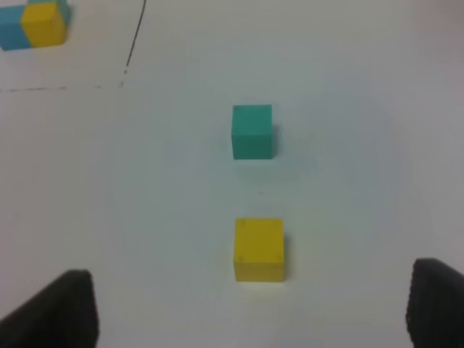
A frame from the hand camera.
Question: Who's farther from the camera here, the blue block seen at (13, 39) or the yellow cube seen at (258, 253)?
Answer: the blue block

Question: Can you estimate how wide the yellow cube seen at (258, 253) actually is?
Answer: approx. 3.8 cm

